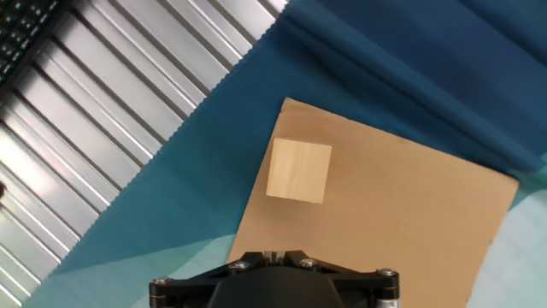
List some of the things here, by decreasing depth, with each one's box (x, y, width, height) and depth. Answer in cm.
- brown cardboard sheet: [230, 98, 288, 210]; 45.5 cm
- blue cloth: [25, 0, 522, 307]; 44.4 cm
- black keyboard: [0, 0, 74, 104]; 43.3 cm
- wooden block: [267, 138, 65, 66]; 39.5 cm

